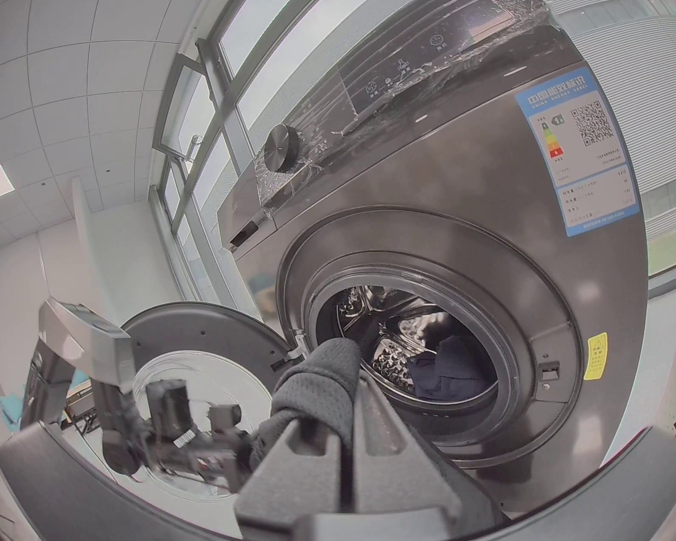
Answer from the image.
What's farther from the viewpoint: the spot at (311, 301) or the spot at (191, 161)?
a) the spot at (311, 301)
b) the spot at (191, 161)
b
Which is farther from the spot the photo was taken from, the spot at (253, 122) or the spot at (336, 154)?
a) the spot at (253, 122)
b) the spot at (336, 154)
a
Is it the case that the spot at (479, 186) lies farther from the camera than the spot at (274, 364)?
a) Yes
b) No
b
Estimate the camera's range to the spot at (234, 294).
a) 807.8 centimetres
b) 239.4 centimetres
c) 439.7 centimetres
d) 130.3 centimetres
b
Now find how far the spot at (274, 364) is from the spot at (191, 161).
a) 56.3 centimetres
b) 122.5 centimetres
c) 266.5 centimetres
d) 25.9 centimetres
c
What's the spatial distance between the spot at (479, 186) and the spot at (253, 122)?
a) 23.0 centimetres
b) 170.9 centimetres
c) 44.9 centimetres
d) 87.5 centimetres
b
